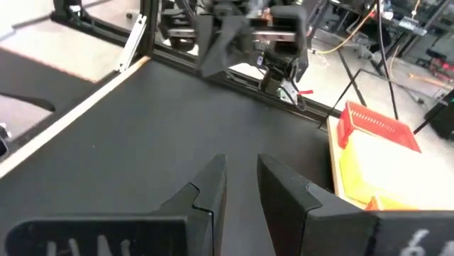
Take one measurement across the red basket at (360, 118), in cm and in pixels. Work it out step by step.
True size ≈ 14.4 cm
Edges: (338, 124), (408, 128)
Apparent size = √((408 − 338)² + (128 − 124)²) = 70 px
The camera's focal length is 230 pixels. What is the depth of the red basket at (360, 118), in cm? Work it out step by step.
Depth = focal length × true size / apparent size = 230 × 14.4 / 70 = 47.3 cm
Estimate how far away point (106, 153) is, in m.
0.378
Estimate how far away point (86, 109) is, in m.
0.437
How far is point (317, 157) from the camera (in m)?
0.520
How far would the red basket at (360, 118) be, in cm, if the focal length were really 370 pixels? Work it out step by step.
Depth = focal length × true size / apparent size = 370 × 14.4 / 70 = 76.1 cm
